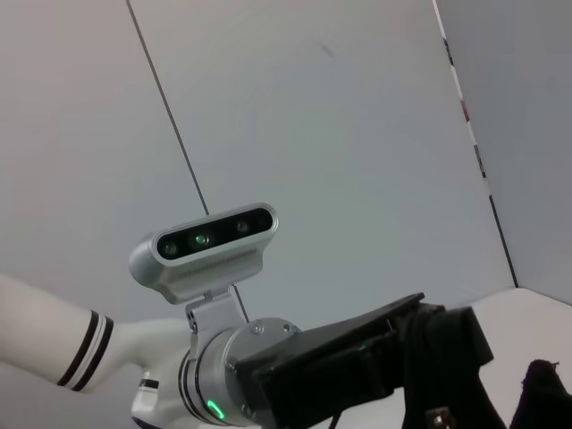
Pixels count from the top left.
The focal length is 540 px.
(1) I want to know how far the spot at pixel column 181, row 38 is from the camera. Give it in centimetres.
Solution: 75.6
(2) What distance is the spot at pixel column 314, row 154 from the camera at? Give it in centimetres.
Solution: 80.1
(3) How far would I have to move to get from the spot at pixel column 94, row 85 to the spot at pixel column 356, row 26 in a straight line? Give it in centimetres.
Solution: 37.8
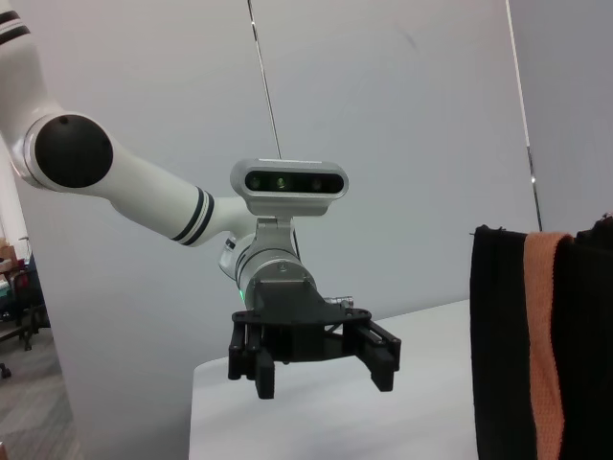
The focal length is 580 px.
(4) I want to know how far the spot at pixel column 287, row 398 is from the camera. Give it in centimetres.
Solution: 68.8
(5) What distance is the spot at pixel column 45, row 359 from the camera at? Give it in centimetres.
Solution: 372.3
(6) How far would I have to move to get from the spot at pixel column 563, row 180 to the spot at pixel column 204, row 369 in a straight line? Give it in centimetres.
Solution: 62.3
